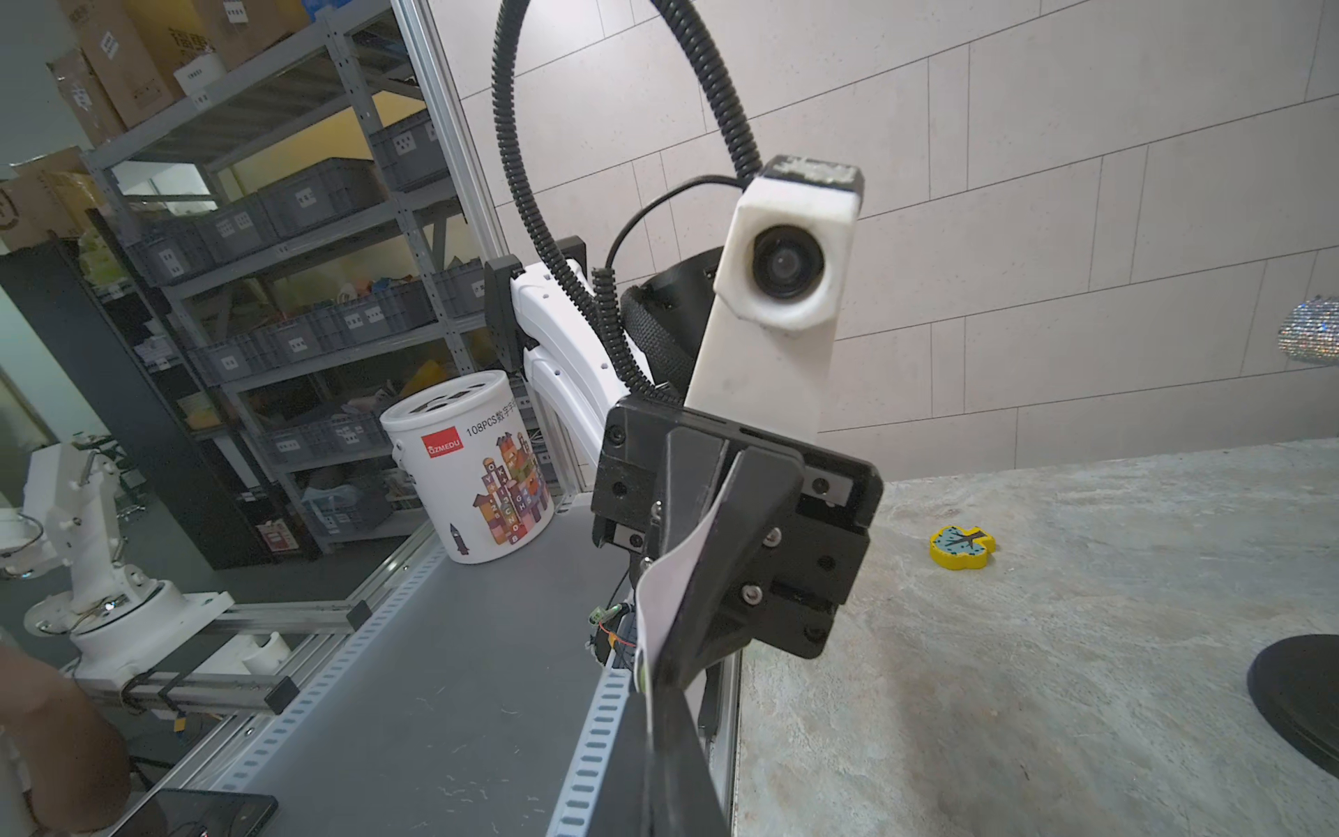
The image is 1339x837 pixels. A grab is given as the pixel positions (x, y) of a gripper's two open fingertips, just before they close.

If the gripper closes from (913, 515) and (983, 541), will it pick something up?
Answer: No

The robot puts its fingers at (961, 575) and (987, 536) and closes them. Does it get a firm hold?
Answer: Yes

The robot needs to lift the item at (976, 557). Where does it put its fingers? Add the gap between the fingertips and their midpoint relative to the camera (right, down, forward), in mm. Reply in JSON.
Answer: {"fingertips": [[928, 534], [1005, 564]], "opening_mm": 73, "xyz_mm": [320, 98, 476]}

